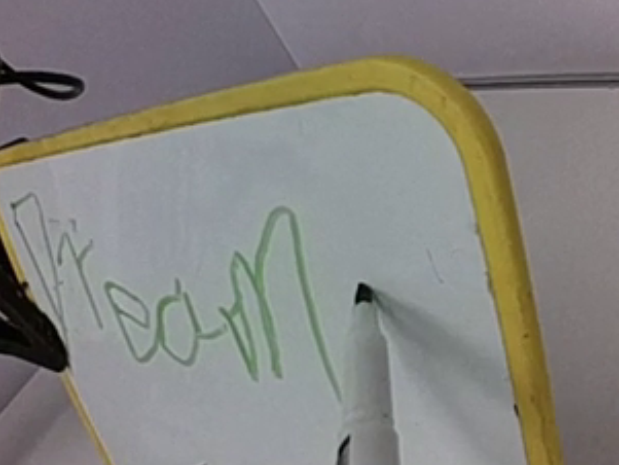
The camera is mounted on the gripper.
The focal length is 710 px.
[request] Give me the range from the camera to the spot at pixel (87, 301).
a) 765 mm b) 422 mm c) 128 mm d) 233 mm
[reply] d
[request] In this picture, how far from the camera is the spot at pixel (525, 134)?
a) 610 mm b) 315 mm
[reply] a
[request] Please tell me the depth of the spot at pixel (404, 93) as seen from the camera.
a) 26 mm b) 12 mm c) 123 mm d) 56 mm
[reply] c
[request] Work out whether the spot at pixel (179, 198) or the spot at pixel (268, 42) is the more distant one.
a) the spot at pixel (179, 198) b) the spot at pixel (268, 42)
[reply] b
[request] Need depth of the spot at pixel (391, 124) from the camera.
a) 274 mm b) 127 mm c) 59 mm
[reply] b
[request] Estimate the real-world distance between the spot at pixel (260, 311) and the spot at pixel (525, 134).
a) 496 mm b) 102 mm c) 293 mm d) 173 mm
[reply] a
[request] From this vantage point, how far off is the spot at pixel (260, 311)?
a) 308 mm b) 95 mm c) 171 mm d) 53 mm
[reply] c
